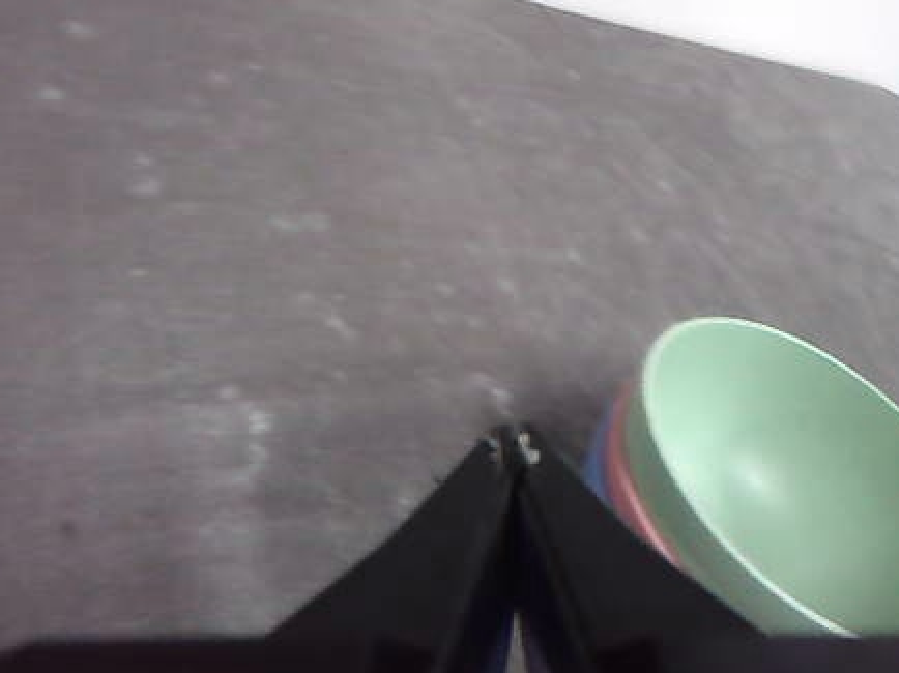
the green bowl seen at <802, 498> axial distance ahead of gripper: 9.5 inches
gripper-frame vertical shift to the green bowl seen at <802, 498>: 6.8 inches down
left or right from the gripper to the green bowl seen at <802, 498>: right
